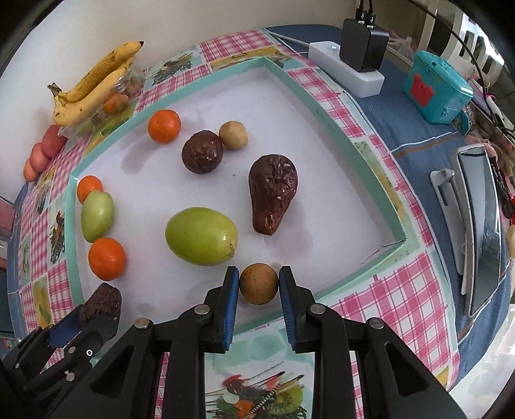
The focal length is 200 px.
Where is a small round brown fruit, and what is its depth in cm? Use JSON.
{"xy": [259, 284], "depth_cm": 11.4}
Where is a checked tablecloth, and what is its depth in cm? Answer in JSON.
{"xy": [396, 299], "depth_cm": 12.0}
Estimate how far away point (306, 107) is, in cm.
15.5
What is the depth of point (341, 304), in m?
0.13
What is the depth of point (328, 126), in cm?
14.2
